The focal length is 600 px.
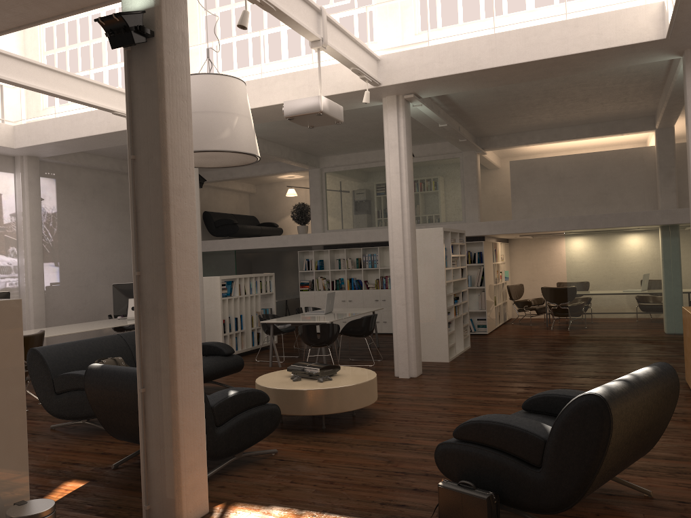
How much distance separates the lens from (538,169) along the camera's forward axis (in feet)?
53.6

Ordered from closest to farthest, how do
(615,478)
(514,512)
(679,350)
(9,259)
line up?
(514,512)
(615,478)
(679,350)
(9,259)

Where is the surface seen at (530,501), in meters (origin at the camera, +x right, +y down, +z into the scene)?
(1.34, 1.75, 4.36)

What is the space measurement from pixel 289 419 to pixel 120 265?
1130 centimetres

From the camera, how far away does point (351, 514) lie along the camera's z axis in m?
4.95

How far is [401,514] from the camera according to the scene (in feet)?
16.1

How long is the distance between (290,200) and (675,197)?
13.4 m

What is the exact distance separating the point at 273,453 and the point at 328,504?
5.12 feet

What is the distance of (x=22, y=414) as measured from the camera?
4.50 metres

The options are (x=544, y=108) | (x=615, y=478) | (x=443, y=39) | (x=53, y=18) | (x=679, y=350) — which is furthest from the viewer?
(x=544, y=108)

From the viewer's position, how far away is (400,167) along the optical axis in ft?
35.0

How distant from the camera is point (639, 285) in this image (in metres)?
14.4

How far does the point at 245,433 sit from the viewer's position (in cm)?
615

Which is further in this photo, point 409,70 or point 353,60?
point 409,70

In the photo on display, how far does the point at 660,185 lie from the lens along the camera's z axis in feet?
48.2

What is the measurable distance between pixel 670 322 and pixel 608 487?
1038cm

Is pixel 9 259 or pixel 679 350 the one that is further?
pixel 9 259

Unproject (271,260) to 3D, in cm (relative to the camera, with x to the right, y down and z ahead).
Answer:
(-290, 5, 2365)

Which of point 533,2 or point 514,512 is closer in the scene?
point 514,512

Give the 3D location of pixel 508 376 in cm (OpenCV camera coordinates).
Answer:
(281, 202, 1037)

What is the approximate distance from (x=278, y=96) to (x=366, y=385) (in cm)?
572

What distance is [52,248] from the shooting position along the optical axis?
609 inches

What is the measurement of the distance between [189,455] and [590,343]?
36.7 ft
